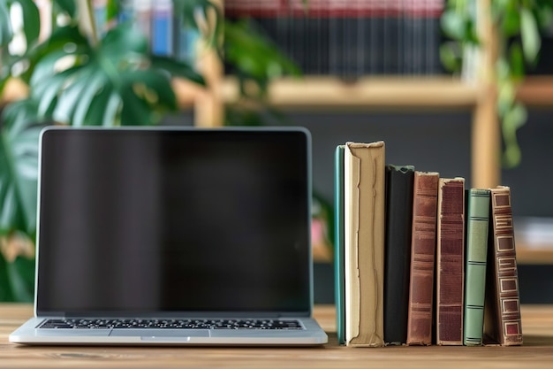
<question>Tell me if the worn book cover @ [363, 243] would slide into a 0.26 ft opening without touching the sides. Yes or no?</question>
<answer>yes</answer>
<question>Please check if the laptop @ [174, 238]'s width goes beyond 2 ft. Yes or no?</question>
<answer>no</answer>
<question>How long is it, the black book @ [397, 251]? Use a full sentence.</question>
<answer>At its longest, the black book @ [397, 251] measures roughly 0.6 ft.</answer>
<question>Not the length, the width: how wide is the black book @ [397, 251]? Use a full sentence.</question>
<answer>The black book @ [397, 251] is approximately 0.1 ft in width.</answer>
<question>how long is the green book @ [339, 244]
Use a full sentence.</question>
<answer>Lengthwise, the green book @ [339, 244] comes in at around 0.7 ft.</answer>
<question>Give me the longest visible dimension of the worn book cover @ [363, 243]. Use a full sentence.</question>
<answer>The physical length of the worn book cover @ [363, 243] comes to roughly 0.7 ft.</answer>
<question>Actual length of the laptop keyboard, please. Use a full sentence.</question>
<answer>Taking its longest dimension, the laptop keyboard measures about 0.9 ft.</answer>
